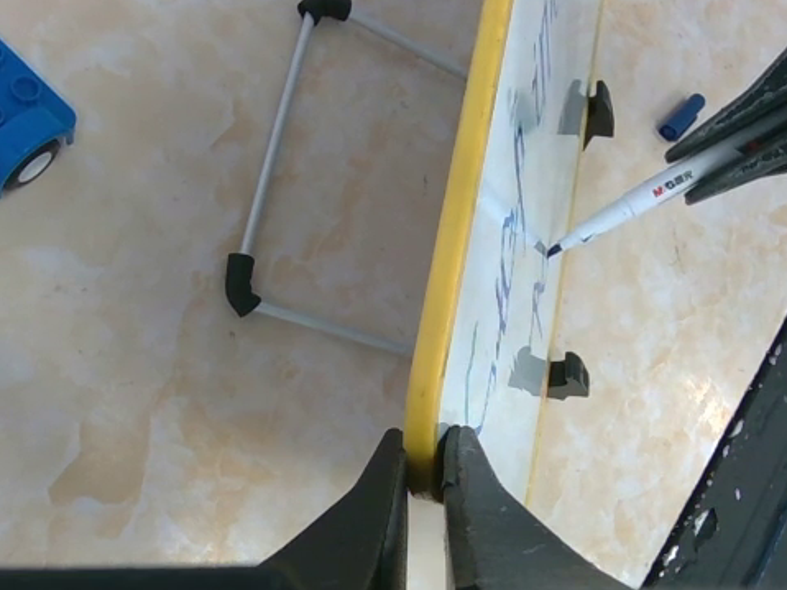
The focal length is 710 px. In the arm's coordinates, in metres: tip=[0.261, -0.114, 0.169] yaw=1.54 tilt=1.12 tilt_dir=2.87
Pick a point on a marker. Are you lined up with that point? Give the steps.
Marker: at (700, 165)
Going straight down, the gripper lands at: (258, 467)
Gap right in the picture ≈ 0.124 m
Gap up in the picture ≈ 0.105 m
Picture right, in the arm's axes = (cos(yaw), sin(yaw)) = (cos(1.54), sin(1.54)) = (0.031, 1.000)
Picture up, in the arm's axes = (-sin(yaw), cos(yaw)) = (-1.000, 0.031)
Move = gap right * picture right + gap up * picture up = 0.124 * (0.031, 1.000) + 0.105 * (-1.000, 0.031) = (-0.101, 0.127) m
New position = tip + move = (0.261, -0.114) + (-0.101, 0.127) = (0.160, 0.013) m
Distance to move = sqrt((-0.101)^2 + 0.127^2) = 0.162 m
Lined up (within 0.02 m)? 0.162 >= 0.02, so no
